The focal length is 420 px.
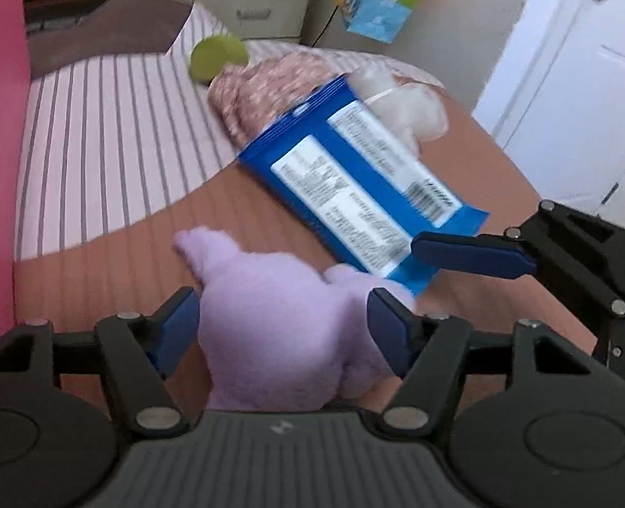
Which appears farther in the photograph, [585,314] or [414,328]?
[585,314]

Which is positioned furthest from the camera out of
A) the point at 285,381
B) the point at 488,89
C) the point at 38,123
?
the point at 488,89

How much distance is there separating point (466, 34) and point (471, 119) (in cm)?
34.7

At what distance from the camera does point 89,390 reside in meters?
0.15

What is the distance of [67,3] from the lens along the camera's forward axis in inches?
22.87

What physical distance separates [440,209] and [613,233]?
0.10m

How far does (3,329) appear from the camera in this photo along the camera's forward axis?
0.451 ft

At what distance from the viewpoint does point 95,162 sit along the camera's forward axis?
226mm

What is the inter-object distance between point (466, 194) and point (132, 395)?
0.29 metres

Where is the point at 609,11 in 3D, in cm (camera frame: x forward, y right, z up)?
(55.2, 58.4, 42.7)

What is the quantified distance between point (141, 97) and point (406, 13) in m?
0.60

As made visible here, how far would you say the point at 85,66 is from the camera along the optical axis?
0.915ft

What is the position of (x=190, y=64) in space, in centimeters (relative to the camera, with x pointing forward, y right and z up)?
(31.7, -10.1, 15.7)

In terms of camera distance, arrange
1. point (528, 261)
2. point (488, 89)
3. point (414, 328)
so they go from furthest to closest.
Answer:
point (488, 89)
point (528, 261)
point (414, 328)

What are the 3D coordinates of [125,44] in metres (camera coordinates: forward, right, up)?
(0.364, -0.191, 0.212)

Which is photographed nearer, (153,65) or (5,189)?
(5,189)

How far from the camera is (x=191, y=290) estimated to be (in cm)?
13.8

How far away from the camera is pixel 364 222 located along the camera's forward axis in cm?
22.2

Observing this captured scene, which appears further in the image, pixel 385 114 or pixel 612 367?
pixel 385 114

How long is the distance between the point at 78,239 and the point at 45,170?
5.9cm

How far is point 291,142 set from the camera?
0.23 meters

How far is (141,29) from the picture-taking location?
385 mm

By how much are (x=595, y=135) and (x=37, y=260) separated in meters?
1.15
